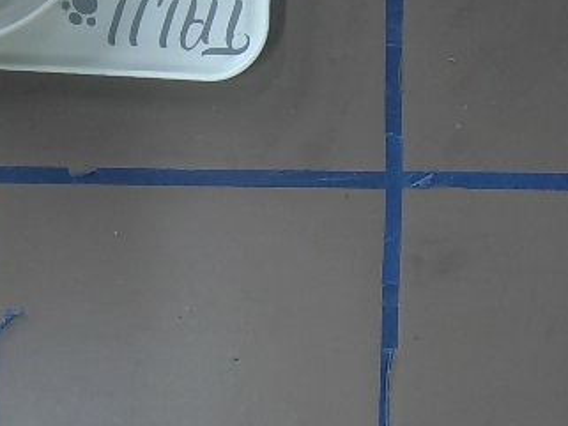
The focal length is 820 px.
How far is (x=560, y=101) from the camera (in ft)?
1.537

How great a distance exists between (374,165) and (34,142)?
0.652 feet

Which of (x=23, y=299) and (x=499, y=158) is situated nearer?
(x=499, y=158)

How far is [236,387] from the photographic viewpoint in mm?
500

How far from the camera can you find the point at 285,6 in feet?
1.591

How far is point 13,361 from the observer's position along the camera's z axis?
51.2cm

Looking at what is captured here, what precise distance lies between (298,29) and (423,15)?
0.239 ft

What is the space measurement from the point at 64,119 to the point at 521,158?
0.268 meters

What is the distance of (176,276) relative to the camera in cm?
50.0

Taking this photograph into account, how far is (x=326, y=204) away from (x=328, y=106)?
0.057 metres

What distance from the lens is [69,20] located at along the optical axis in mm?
500

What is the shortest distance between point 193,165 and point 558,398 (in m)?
0.261

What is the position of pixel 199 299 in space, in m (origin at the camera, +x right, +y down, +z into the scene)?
(-0.050, 0.052, 0.499)

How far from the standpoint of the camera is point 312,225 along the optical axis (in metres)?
0.490

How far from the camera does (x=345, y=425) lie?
494 millimetres

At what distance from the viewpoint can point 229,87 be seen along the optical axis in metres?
0.491

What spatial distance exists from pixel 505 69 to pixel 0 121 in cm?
29.5

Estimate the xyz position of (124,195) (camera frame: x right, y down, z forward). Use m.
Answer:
(-0.093, -0.010, 0.501)

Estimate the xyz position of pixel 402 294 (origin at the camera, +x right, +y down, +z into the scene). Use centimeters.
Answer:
(7.1, 4.9, 48.6)
